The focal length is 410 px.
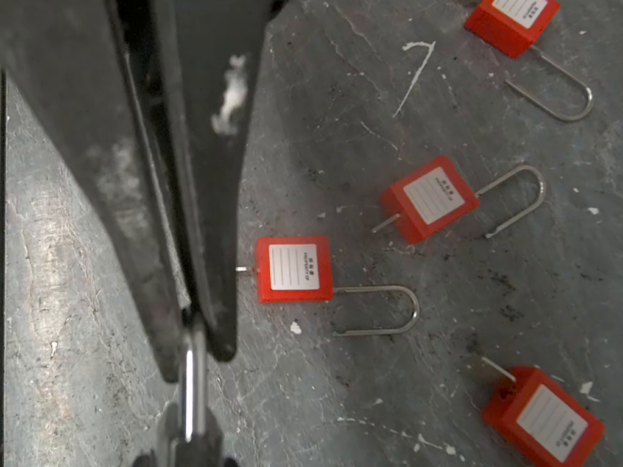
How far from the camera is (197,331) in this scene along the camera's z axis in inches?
3.07

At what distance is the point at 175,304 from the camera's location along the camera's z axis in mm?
72

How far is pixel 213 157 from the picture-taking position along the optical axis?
0.065m

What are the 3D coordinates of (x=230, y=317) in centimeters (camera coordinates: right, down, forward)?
(-1.6, 1.5, 7.9)

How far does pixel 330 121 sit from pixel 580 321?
0.202 meters

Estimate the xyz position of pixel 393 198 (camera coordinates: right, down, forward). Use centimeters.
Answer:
(4.9, -2.1, 30.0)

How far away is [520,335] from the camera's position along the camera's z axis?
1.040 ft

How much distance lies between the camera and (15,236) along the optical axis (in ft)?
0.799

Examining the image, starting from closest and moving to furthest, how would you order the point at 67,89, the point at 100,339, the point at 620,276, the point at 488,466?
the point at 67,89 < the point at 100,339 < the point at 488,466 < the point at 620,276

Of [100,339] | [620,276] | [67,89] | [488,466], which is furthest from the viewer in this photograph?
[620,276]

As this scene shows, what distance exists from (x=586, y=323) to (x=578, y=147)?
117 mm

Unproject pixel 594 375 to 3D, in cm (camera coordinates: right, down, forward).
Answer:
(16.7, 8.4, 32.2)

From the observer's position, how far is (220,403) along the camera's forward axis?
0.839ft

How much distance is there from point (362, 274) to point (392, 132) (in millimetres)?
103

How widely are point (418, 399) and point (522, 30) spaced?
0.829ft

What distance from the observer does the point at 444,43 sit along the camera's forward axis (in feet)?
1.185

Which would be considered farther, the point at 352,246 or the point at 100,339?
the point at 352,246

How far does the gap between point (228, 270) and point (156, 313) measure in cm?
1.5

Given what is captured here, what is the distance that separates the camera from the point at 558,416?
287 mm

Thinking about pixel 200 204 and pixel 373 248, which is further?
pixel 373 248

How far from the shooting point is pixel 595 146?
1.199 feet

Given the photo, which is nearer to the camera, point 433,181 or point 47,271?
point 47,271

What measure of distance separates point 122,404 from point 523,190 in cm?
30.7
